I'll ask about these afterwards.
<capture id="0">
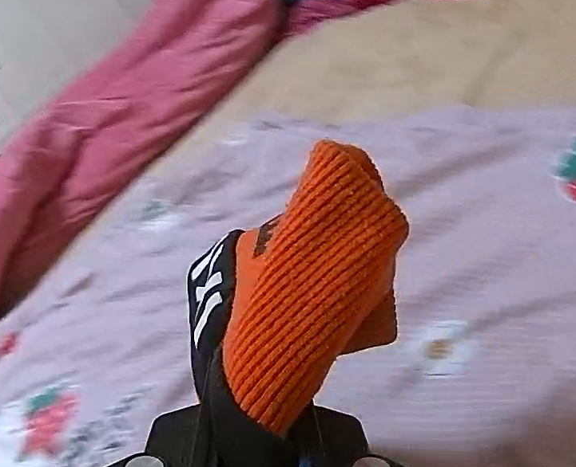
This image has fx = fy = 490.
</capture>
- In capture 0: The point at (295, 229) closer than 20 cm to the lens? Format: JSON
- {"result": true}
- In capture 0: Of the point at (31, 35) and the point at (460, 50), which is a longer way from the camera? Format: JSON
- {"result": "point at (31, 35)"}
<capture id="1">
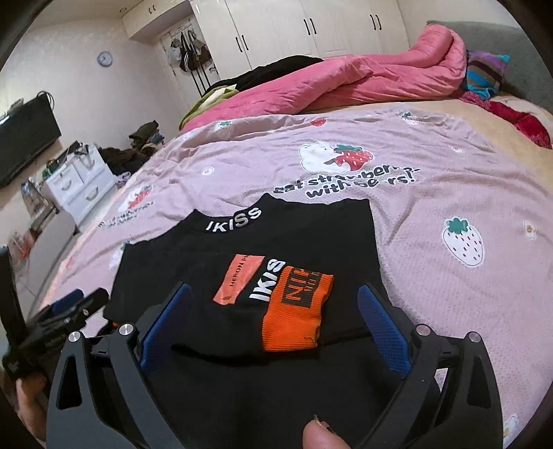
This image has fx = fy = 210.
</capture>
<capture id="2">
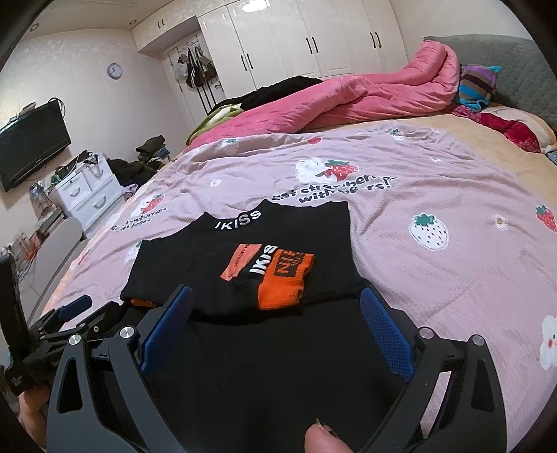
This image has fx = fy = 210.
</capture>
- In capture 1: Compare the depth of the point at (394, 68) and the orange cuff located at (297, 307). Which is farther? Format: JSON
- {"result": "point at (394, 68)"}
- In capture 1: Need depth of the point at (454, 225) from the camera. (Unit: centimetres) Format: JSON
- {"result_cm": 19.7}
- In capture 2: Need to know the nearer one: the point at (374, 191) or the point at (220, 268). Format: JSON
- {"result": "point at (220, 268)"}
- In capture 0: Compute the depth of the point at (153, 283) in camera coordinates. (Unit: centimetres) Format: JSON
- {"result_cm": 47.8}
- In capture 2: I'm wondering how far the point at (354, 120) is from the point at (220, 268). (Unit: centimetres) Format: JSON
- {"result_cm": 84.5}
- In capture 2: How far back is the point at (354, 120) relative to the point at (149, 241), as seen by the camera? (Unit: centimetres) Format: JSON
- {"result_cm": 41.3}
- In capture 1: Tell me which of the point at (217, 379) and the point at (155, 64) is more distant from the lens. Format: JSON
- {"result": "point at (155, 64)"}
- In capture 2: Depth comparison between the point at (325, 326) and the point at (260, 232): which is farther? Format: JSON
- {"result": "point at (260, 232)"}
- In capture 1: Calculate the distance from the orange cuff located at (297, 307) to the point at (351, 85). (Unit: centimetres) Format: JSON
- {"result_cm": 88.0}
